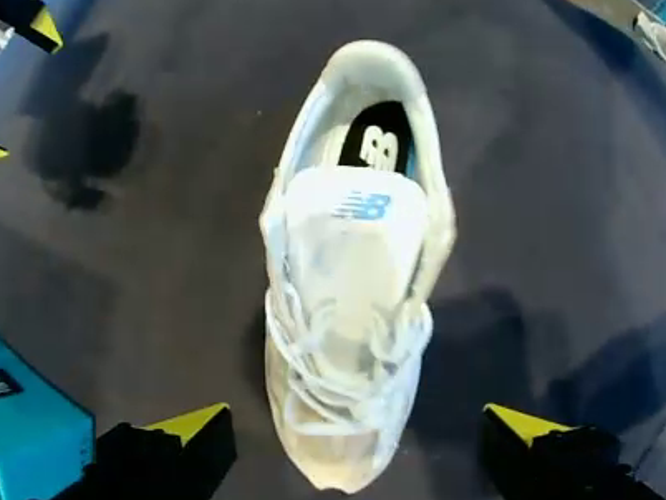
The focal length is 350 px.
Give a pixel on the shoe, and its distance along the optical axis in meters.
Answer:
(353, 288), 0.171 meters

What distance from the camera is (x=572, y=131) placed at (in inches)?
10.40

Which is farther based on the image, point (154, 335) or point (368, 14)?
point (368, 14)

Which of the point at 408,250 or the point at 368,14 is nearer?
the point at 408,250

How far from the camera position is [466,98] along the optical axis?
10.90 inches

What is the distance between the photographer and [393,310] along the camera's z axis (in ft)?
0.55

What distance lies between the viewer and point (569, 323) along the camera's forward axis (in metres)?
0.24

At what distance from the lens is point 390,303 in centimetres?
16.8

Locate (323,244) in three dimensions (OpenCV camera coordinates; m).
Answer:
(-0.005, -0.003, 0.173)

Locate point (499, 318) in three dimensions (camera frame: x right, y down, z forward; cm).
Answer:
(13.0, 5.3, 25.0)

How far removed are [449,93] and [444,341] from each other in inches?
8.42

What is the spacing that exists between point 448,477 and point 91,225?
16.04 inches

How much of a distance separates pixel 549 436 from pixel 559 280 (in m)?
0.23

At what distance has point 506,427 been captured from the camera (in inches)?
3.05

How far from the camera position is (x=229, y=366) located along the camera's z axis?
0.26 meters

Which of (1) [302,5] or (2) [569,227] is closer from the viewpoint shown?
(2) [569,227]

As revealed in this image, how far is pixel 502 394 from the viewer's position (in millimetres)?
240

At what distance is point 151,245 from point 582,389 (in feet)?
1.33
